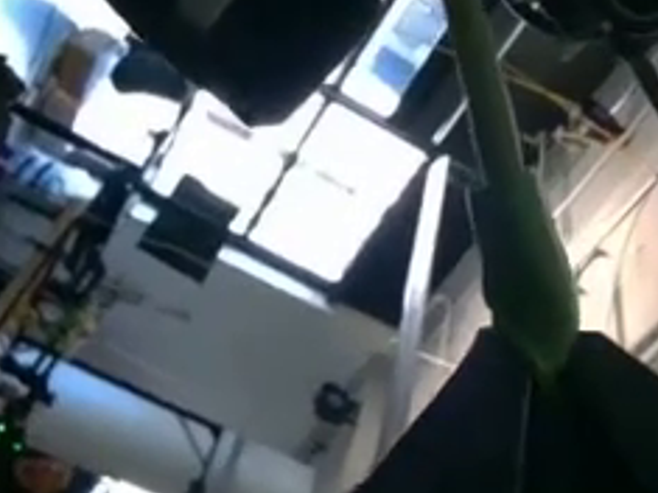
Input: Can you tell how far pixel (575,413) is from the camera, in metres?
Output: 0.087
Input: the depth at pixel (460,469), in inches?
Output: 2.7
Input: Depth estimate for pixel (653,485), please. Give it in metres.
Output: 0.067
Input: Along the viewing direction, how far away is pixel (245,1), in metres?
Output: 0.188
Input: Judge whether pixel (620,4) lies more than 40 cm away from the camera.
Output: No
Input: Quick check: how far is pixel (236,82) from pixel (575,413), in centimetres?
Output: 12.4
